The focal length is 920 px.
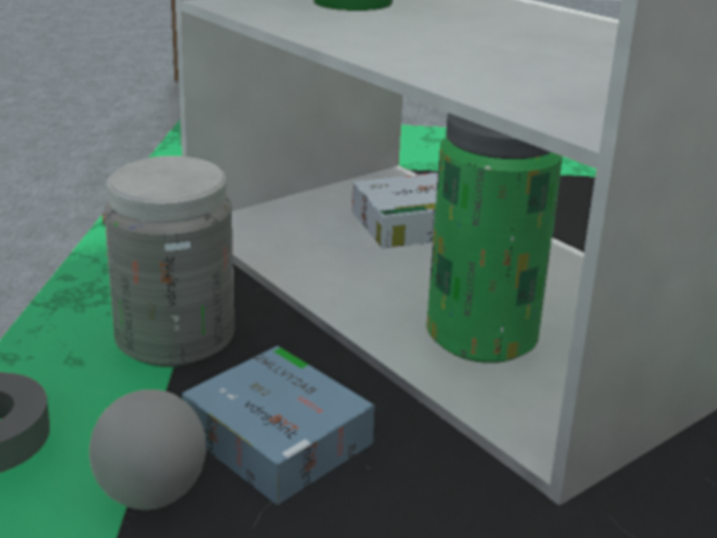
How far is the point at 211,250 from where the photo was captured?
0.540m

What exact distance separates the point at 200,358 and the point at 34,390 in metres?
0.101

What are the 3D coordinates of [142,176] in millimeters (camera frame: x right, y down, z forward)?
(-129, -55, 542)

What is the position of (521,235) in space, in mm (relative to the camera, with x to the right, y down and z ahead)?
(92, -19, 530)

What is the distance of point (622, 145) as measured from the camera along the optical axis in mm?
393

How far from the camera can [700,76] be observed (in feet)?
1.345

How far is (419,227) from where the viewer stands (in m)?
0.708

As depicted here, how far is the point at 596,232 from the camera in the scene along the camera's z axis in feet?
1.346

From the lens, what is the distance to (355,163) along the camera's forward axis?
82.3 centimetres

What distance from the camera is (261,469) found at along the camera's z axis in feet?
1.536

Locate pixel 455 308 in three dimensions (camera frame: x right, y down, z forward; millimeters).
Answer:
(58, 23, 560)

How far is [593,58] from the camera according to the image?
0.536m

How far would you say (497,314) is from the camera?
553 millimetres
